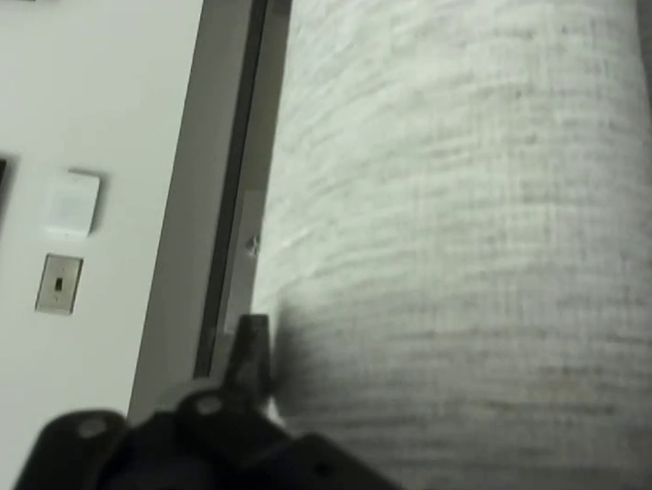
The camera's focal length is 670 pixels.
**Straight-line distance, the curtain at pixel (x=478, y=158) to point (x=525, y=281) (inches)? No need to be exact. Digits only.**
1

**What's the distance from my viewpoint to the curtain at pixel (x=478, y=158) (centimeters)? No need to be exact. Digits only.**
14

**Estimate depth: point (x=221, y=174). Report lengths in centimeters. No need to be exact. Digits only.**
193

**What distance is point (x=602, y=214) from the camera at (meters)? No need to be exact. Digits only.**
0.13

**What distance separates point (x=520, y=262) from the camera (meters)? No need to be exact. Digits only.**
0.13

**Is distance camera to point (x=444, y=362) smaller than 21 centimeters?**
Yes.

